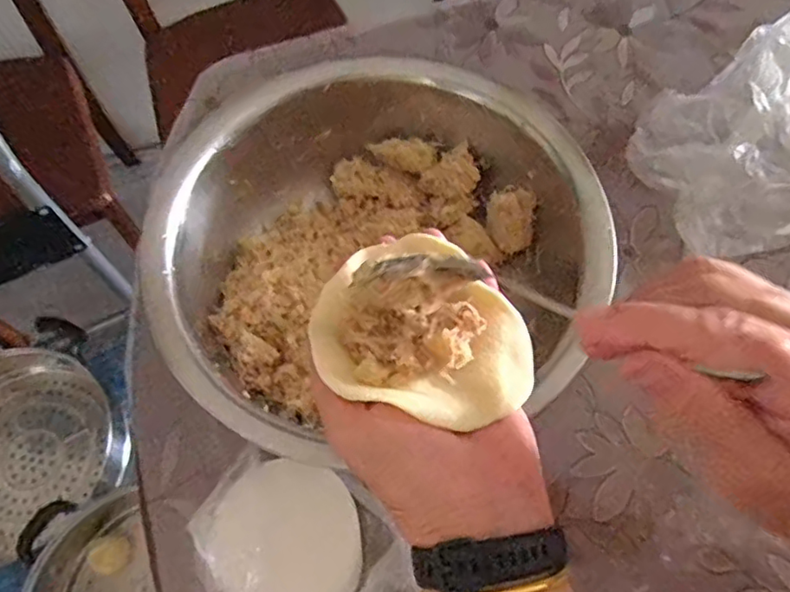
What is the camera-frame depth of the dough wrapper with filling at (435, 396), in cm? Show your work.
Opposite edges: (307, 334), (530, 334)
Physical size across the line of sight ≈ 10.8 cm
Apparent size = 530 − 307 = 223 px
Focal length ≈ 600 px
Depth = focal length × physical size ÷ apparent size = 600 × 10.8 ÷ 223 = 29.1 cm
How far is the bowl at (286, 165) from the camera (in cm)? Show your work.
Opposite edges: (136, 265), (618, 262)
Physical size across the line of sight ≈ 38.0 cm
Apparent size = √((618 − 136)² + (265 − 262)²) = 482 px
Depth = focal length × physical size ÷ apparent size = 600 × 38.0 ÷ 482 = 47.3 cm
